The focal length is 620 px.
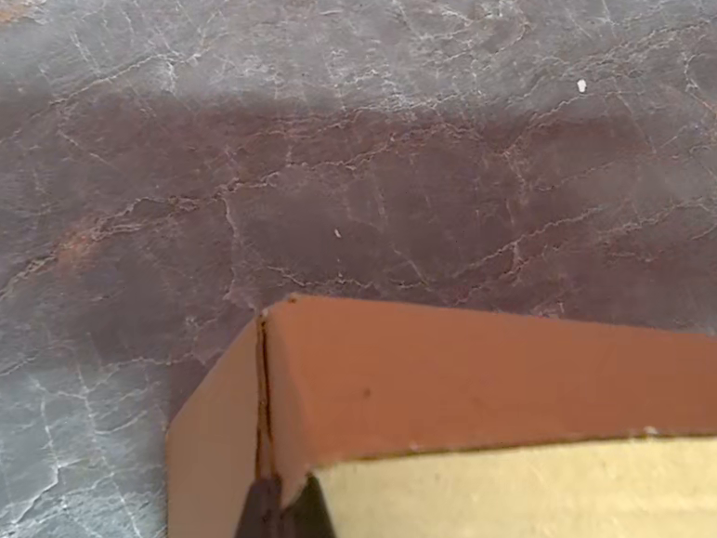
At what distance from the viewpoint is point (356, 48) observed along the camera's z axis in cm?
30.0

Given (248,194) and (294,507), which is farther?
(248,194)

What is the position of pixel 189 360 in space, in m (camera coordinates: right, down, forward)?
(-0.066, 0.031, 0.242)

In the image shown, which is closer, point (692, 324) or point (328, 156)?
point (328, 156)

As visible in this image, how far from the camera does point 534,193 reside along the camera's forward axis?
323mm

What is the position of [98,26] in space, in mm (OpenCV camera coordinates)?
(-115, -99, 252)

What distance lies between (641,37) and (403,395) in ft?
1.136

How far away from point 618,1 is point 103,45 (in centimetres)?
30.1

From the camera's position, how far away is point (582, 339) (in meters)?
0.135

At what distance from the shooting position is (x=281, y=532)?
0.283 ft

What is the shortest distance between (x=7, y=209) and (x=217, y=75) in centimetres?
10.3

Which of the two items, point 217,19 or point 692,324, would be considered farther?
point 692,324

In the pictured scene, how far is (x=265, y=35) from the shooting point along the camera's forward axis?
28.3cm

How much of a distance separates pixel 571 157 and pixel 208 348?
0.208 m

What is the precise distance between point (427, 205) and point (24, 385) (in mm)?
182

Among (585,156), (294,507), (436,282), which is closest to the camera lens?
(294,507)

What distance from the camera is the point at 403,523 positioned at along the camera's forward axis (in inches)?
4.21

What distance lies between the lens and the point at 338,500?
101mm

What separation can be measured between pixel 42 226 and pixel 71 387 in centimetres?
5.8

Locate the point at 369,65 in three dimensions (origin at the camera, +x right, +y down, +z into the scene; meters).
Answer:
(0.004, -0.095, 0.302)

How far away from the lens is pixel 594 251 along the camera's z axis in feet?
1.078

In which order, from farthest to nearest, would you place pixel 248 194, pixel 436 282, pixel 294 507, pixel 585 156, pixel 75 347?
pixel 585 156
pixel 436 282
pixel 248 194
pixel 75 347
pixel 294 507

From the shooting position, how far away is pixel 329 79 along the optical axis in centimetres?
29.1
